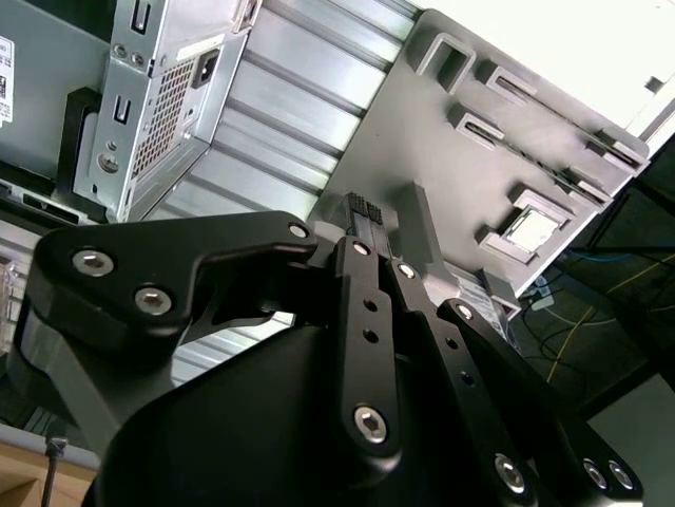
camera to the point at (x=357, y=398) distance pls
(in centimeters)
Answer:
~6.7 cm
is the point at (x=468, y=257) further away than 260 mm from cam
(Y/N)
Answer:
Y
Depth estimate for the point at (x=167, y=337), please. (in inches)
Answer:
~2.7 in
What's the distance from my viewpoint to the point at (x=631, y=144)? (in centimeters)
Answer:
~32.6 cm
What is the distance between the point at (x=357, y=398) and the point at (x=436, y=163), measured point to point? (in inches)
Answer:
~12.2 in
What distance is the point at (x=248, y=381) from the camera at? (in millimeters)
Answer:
~70 mm
